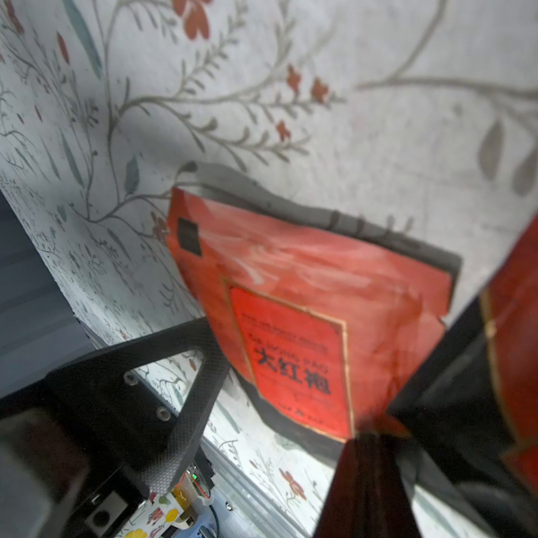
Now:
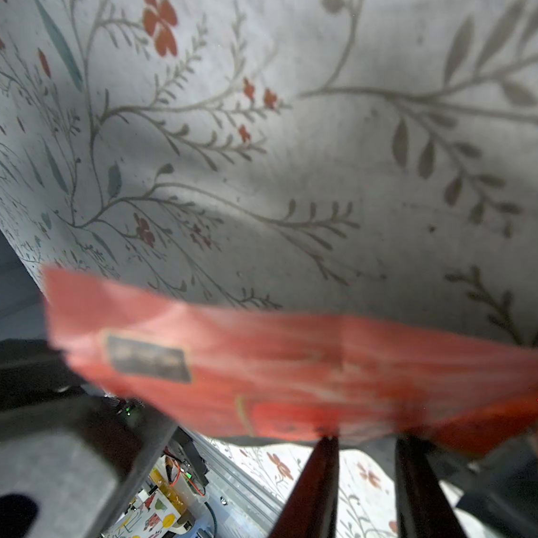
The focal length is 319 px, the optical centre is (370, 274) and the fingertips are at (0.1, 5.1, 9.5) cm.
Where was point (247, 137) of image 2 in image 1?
[286, 135]
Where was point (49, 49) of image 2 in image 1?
[68, 32]
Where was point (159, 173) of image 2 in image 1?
[180, 171]
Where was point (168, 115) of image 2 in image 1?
[194, 108]
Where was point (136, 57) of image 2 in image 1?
[162, 41]
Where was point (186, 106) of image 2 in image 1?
[216, 98]
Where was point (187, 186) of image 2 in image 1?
[211, 186]
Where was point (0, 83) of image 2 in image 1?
[18, 70]
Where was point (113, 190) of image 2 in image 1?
[130, 187]
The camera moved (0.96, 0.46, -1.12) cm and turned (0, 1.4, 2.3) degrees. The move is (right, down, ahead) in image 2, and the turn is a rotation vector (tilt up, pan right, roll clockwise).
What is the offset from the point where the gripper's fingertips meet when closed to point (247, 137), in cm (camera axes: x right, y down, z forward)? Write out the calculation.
Same point in image 1: (286, 135)
Lens distortion: small
Corrected for the turn = (286, 135) rotated by (0, -1.4, -2.3) degrees = (272, 138)
Parallax in x = 272 - 247 = 25 px
Pixels from centre = 272 - 370 = -98 px
Depth = (focal length * move right - pixels from centre * move ahead) / parallax = (319 * 0.96 - (-98) * (-1.12)) / 25 = (306.24 - 109.76) / 25 = 196.48 / 25 = 7.9 cm
Right of the camera ~ -3.0 cm
Down from the camera ~ -3.1 cm
Offset = (right, down, depth) - fingertips = (-3.0, -3.1, 7.9) - (0.1, 5.1, 9.5) = (-3.1, -8.2, -1.6) cm
Would closing now pinch that exact spot? no
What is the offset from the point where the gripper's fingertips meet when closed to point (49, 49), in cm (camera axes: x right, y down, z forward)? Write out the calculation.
Same point in image 1: (68, 32)
Lens distortion: small
Corrected for the turn = (68, 32) rotated by (0, -1.4, -2.3) degrees = (43, 39)
Parallax in y = 39 - 49 = -10 px
Pixels from centre = 39 - 274 = -235 px
Depth = (focal length * move down - pixels from centre * move ahead) / parallax = (319 * 0.46 - (-235) * (-1.12)) / (-10) = (146.74 - 263.2) / (-10) = -116.46 / (-10) = 11.6 cm
Right of the camera ~ -11.7 cm
Down from the camera ~ -7.7 cm
Offset = (right, down, depth) - fingertips = (-11.7, -7.7, 11.6) - (0.1, 5.1, 9.5) = (-11.8, -12.8, 2.1) cm
Would closing now pinch that exact spot? no
